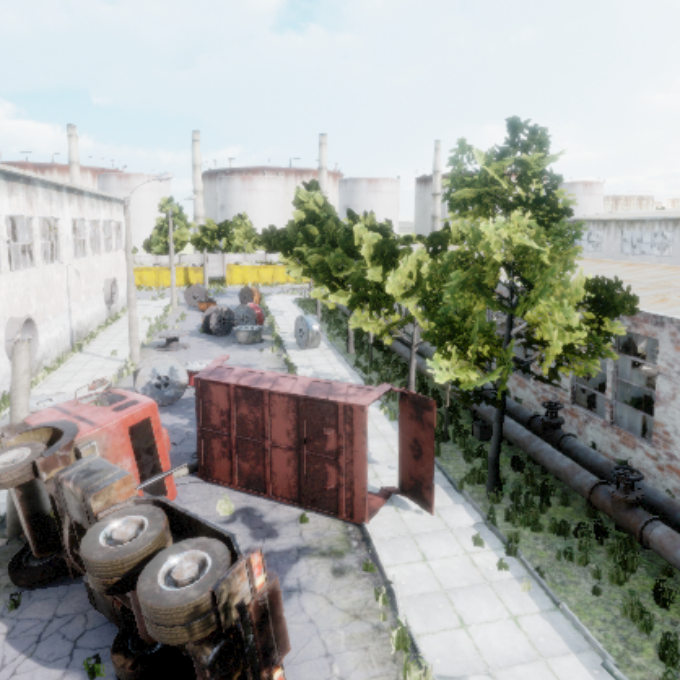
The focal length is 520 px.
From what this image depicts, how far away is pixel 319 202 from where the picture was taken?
48770mm

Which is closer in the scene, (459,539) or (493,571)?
(493,571)

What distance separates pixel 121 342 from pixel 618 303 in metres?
30.5

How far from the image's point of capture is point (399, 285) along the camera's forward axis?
741 inches

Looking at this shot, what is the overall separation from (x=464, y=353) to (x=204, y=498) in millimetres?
8165

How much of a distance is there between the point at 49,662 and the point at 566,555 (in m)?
10.3

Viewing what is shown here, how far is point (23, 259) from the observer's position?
4739 centimetres

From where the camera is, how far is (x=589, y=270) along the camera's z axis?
2210 cm

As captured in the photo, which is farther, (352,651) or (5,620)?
(5,620)

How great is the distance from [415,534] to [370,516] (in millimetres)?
1240

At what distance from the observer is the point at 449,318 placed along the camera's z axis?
549 inches

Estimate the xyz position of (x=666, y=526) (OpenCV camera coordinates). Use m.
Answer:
(6.75, 3.79, 10.97)

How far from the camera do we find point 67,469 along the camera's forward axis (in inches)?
399

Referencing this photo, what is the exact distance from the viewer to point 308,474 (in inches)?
553

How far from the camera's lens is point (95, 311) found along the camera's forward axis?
124ft

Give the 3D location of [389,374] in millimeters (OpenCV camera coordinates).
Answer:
(2458, 1586, 25476)

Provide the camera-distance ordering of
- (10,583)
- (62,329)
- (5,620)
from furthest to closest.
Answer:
(62,329)
(10,583)
(5,620)

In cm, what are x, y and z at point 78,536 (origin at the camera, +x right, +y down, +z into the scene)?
(-494, 366, 1048)

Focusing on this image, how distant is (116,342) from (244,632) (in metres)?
30.5

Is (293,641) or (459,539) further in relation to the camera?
(459,539)

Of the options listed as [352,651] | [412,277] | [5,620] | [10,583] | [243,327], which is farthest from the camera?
[243,327]

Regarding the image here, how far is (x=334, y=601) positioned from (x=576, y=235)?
9.42 metres

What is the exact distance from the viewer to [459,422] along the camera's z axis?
63.1 feet
